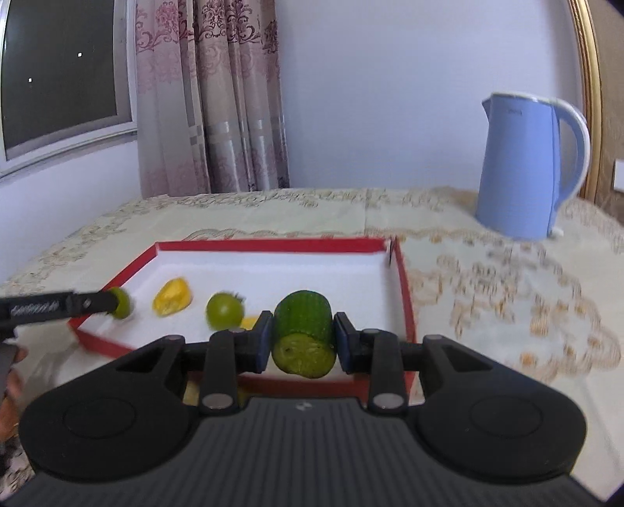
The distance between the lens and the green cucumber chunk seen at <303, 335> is 0.115 m.
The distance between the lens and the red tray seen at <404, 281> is 0.249 m.
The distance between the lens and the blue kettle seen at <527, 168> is 0.336 m.
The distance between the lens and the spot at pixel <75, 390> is 0.048 m.
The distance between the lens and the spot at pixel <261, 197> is 0.625 m.
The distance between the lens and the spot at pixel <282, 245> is 0.344 m.
